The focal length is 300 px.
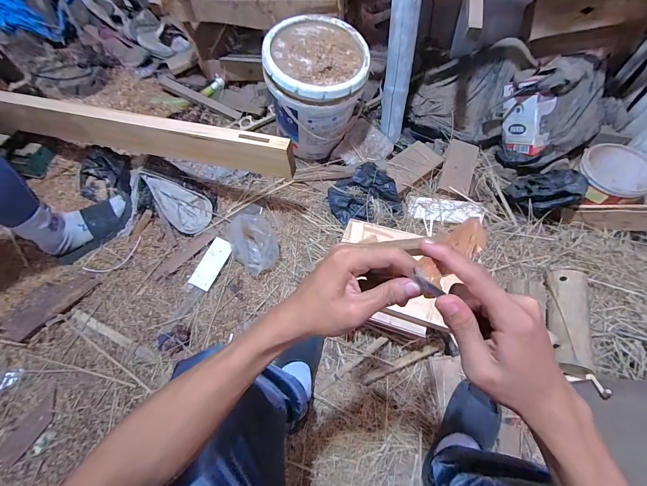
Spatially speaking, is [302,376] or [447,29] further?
[447,29]

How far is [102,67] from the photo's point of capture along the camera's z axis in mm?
1190

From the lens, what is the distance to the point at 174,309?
33.73 inches

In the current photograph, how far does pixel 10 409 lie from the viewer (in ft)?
2.391

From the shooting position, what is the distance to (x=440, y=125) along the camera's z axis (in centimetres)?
103.0

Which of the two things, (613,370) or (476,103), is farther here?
(476,103)

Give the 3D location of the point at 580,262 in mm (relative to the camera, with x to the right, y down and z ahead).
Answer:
(678, 50, 790)

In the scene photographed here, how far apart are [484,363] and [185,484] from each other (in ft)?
1.041

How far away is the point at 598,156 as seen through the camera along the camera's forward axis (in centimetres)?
83.7

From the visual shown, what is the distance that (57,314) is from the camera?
0.811m

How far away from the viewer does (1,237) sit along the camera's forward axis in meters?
0.877

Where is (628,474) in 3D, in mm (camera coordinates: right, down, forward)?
(603, 456, 604)

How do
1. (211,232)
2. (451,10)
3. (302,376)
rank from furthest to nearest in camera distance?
(451,10)
(211,232)
(302,376)

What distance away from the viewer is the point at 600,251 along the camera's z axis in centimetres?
80.2

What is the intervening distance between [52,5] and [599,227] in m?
2.178

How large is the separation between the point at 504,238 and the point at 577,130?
1.446 feet

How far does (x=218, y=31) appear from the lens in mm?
1113

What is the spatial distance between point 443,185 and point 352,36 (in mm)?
525

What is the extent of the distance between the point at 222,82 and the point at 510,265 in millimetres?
1191

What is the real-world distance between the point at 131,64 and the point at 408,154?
1183 mm

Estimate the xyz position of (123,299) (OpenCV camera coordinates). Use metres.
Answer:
(-0.561, 0.158, 0.848)

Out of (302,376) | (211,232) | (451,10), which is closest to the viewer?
(302,376)
